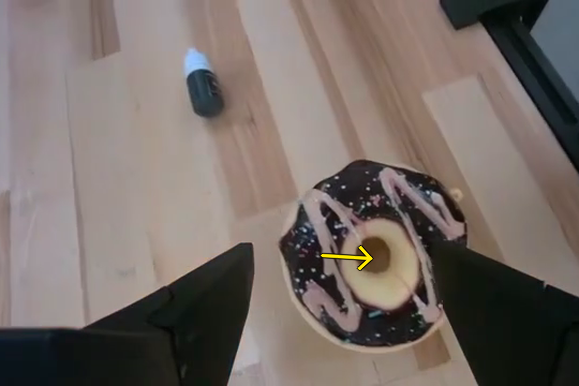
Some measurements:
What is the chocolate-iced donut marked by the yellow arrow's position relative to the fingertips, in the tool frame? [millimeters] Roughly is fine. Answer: 12 right, 17 down and 28 forward
